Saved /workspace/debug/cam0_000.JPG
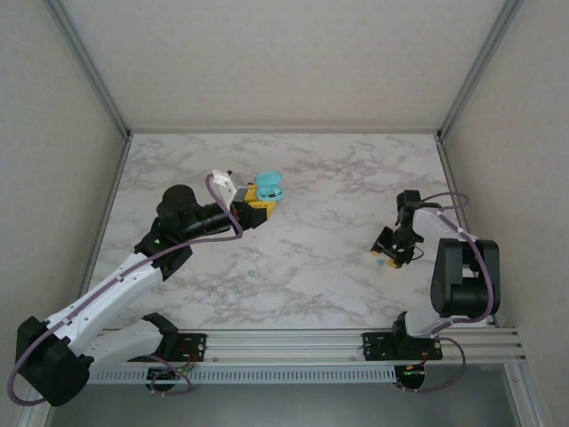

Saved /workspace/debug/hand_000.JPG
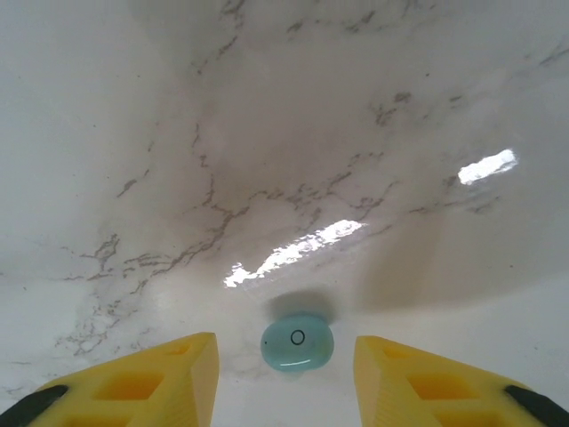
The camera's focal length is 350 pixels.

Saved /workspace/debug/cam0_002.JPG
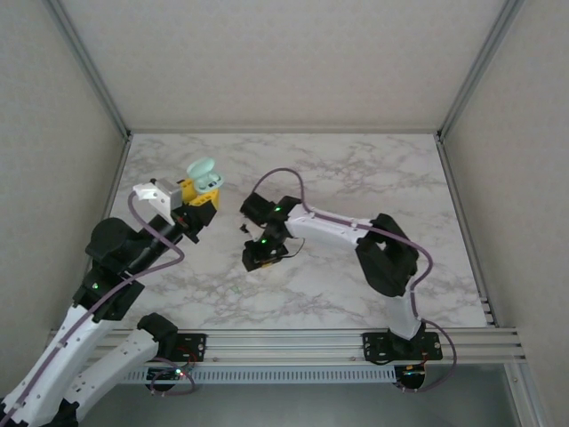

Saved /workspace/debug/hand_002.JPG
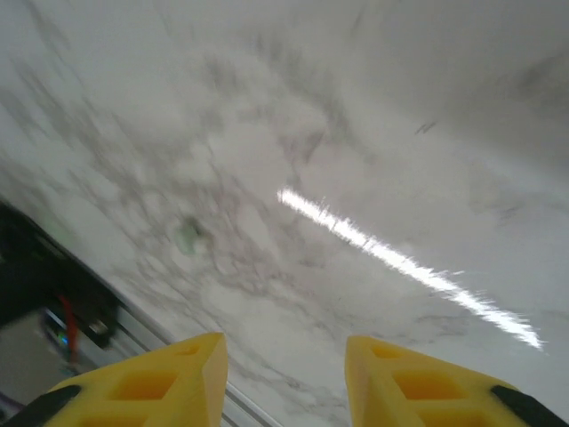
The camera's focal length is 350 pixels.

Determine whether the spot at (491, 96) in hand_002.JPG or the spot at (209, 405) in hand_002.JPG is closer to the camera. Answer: spot at (209, 405) in hand_002.JPG
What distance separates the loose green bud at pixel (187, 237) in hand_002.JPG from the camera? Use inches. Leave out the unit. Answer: 9.5
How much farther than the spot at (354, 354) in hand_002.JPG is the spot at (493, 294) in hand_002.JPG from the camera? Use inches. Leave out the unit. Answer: 2.9
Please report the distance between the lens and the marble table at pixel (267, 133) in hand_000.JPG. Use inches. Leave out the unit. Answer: 3.1
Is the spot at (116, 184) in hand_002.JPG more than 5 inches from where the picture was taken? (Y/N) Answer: Y
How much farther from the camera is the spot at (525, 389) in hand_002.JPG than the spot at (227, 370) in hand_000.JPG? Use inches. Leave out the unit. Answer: 1.3
